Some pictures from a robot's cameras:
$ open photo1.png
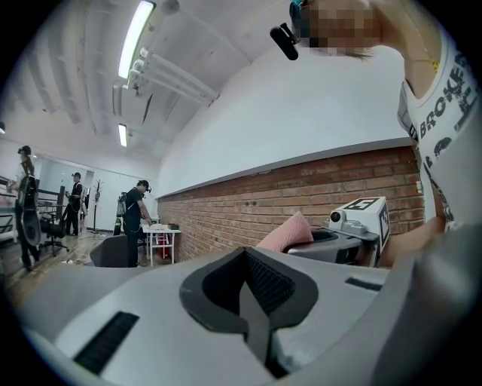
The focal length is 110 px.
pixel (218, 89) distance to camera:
1.55 m.
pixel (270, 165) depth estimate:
0.71 m.
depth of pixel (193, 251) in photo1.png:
1.42 m.
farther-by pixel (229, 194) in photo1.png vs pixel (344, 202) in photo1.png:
0.61 m.
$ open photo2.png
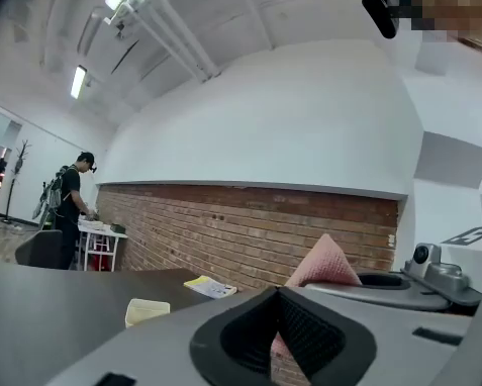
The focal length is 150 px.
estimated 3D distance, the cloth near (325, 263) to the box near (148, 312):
0.57 m.
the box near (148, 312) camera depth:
0.38 m.
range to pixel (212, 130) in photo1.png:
1.30 m.
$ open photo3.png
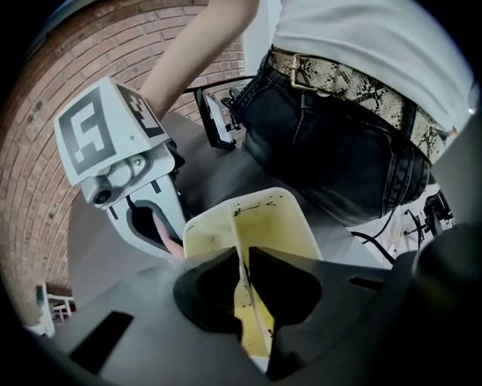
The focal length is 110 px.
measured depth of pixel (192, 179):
0.24 m.
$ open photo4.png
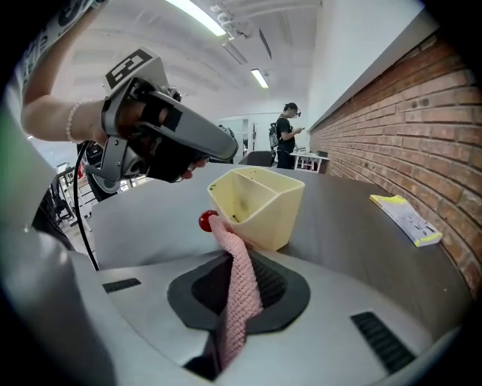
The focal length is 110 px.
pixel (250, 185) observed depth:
0.18 m.
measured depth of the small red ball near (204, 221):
0.14 m.
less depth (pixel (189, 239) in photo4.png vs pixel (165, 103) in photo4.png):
Pixel (165, 103) in photo4.png.
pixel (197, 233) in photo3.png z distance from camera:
0.11 m.
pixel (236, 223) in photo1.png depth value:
0.96 m.
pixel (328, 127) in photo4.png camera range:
1.53 m.
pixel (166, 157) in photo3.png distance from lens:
0.09 m.
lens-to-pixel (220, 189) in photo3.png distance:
0.22 m.
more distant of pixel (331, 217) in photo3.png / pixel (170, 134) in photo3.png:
Pixel (170, 134) in photo3.png.
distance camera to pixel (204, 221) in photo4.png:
0.15 m.
